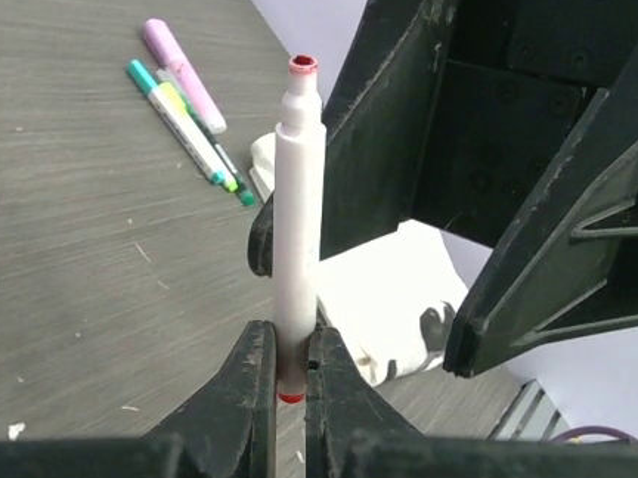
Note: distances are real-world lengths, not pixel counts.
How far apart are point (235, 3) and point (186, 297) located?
0.444m

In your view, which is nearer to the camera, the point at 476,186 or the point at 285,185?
the point at 285,185

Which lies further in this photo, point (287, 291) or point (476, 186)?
point (476, 186)

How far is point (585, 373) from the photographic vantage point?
693 millimetres

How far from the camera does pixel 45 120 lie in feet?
1.397

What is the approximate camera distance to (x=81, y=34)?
0.510 meters

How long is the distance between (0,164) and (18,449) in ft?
1.291

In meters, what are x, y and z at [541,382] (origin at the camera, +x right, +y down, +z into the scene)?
(0.250, 0.163, 0.719)

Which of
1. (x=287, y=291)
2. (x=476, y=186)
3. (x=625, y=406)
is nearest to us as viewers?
(x=287, y=291)

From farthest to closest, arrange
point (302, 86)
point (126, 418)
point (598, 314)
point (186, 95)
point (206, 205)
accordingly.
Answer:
point (186, 95), point (206, 205), point (126, 418), point (598, 314), point (302, 86)

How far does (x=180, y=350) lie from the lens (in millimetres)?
395

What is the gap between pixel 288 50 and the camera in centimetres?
80.6

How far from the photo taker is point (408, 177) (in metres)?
0.191

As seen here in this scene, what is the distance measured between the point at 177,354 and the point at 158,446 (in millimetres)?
370

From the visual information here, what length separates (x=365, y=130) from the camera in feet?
0.511

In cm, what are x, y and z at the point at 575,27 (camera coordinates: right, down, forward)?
(6.5, -5.4, 16.7)

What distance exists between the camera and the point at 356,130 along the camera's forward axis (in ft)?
0.498

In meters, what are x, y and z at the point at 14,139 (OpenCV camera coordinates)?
(-0.193, -0.063, 0.399)

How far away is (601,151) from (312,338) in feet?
0.223

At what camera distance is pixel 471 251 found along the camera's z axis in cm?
73.3

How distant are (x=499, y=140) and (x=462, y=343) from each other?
8.7 cm

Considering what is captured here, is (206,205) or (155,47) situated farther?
(155,47)

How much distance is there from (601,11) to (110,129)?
0.380 meters
